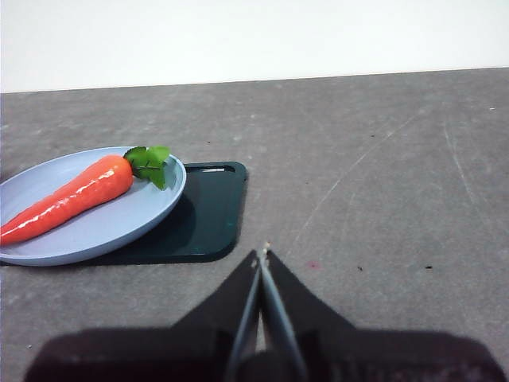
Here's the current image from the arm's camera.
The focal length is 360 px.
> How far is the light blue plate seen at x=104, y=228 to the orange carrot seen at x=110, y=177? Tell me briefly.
Straight line: 5.5cm.
